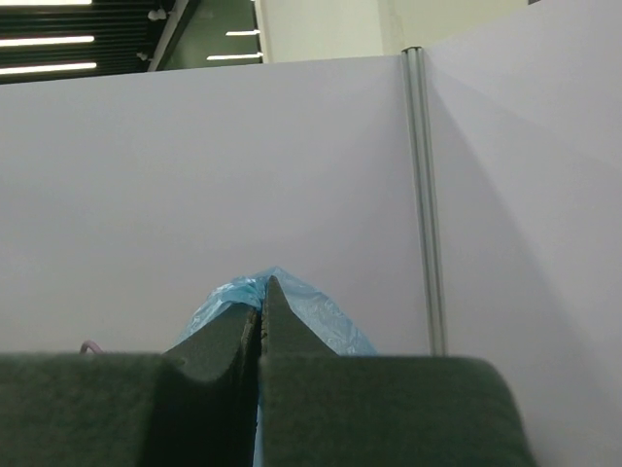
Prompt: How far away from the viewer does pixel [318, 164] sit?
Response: 33.3 in.

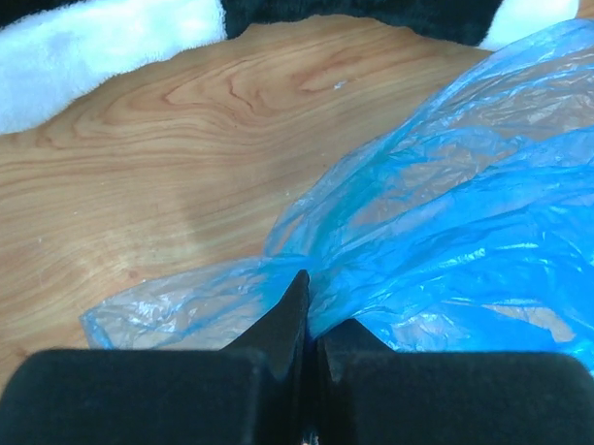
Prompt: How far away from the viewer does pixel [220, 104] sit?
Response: 10.5 in.

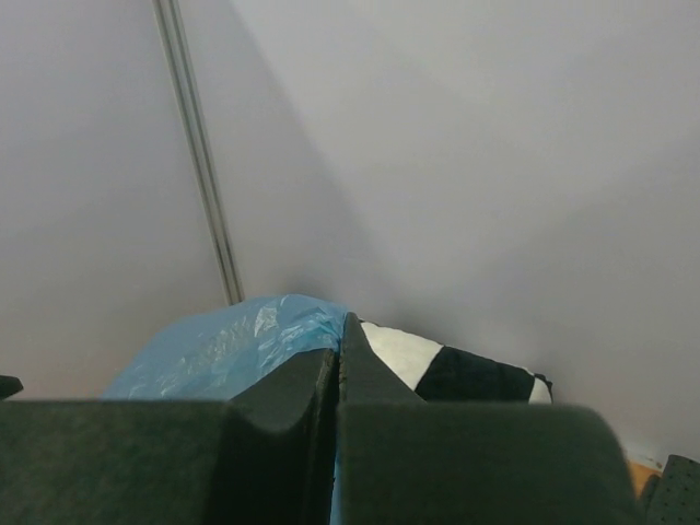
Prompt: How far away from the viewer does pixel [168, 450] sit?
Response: 1.3 in.

